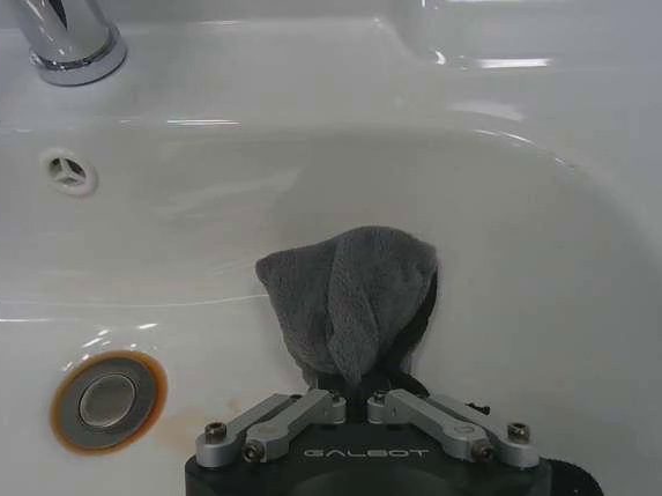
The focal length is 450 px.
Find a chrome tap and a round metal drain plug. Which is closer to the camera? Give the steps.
Chrome tap: at (77, 46), depth ≈ 23.5 cm
Round metal drain plug: at (111, 395), depth ≈ 27.4 cm
Comparison: 23.5 < 27.4
Answer: chrome tap
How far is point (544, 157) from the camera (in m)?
0.20
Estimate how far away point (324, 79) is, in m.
0.24
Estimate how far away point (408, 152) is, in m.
0.23
